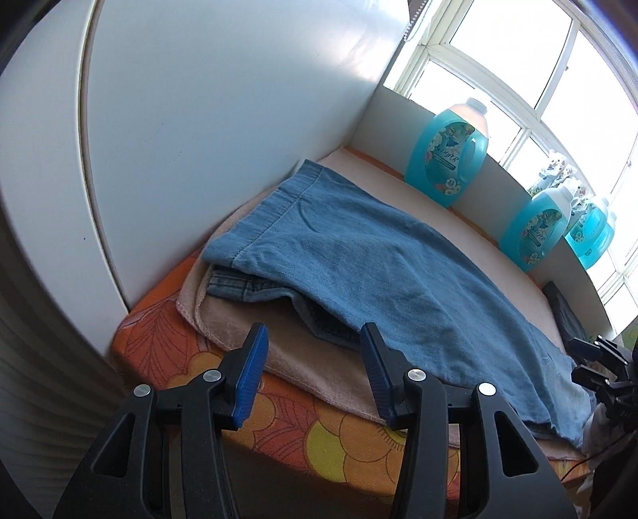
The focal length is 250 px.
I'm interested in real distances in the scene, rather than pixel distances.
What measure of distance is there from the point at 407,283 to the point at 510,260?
525 mm

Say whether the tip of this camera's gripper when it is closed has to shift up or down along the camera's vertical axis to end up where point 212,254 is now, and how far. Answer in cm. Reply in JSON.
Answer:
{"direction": "up", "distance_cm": 4.3}

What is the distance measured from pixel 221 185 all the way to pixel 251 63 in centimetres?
9.3

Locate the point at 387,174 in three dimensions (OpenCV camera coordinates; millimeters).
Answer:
(150, -191, 479)

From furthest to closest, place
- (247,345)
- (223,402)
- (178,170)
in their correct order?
(178,170)
(247,345)
(223,402)

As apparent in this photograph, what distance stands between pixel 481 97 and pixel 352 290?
1.765 ft

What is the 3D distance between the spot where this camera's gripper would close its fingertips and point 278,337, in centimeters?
3.1

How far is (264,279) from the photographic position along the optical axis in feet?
0.506

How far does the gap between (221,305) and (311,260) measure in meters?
0.071

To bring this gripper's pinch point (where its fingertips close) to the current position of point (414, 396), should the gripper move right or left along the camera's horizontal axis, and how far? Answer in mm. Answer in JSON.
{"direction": "right", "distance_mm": 33}

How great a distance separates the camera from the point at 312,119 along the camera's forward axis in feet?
0.851

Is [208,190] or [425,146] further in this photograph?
[425,146]

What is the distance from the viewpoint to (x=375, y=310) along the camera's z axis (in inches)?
7.15

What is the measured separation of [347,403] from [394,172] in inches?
20.91

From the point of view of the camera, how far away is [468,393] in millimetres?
68

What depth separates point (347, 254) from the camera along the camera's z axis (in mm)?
200

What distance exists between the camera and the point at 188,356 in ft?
0.393

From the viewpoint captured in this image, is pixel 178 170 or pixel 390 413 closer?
pixel 390 413

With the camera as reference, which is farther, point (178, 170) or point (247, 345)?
point (178, 170)

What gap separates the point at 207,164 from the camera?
0.454 feet

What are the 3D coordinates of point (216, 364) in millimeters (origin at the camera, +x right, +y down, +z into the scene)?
(-57, 56, 125)

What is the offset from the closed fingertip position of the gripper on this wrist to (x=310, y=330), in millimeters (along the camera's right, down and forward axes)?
(-3, 8, 30)

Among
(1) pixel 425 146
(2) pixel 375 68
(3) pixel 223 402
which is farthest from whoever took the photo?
(1) pixel 425 146

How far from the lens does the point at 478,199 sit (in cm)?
51.2

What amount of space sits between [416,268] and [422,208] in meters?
0.230

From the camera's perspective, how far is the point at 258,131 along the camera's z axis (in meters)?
0.172

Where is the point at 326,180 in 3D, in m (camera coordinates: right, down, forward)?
(0.014, -0.109, 0.303)
